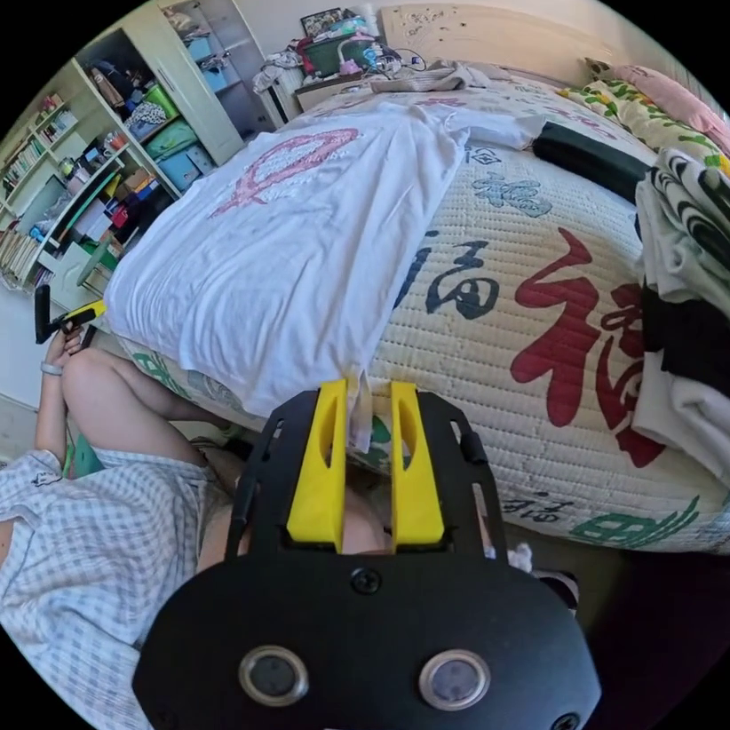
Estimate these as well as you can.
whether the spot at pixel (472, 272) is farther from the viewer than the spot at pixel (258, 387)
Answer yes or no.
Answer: no
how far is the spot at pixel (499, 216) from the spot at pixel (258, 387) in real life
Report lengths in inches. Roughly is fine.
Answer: 12
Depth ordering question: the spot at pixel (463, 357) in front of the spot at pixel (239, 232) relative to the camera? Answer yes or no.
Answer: yes
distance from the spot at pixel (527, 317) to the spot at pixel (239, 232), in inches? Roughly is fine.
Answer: 15
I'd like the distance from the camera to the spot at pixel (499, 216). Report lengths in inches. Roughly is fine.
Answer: 8
